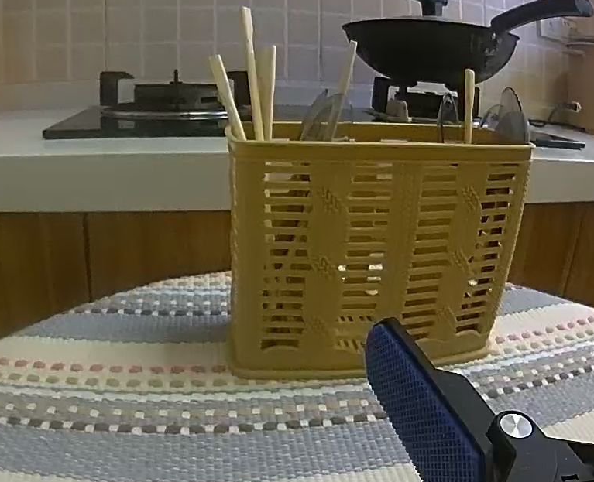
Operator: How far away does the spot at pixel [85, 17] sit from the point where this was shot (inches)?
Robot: 31.9 inches
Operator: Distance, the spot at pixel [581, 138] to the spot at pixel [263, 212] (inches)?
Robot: 33.5 inches
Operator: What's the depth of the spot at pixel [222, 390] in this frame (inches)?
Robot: 10.9 inches
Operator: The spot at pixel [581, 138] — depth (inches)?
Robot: 32.5 inches
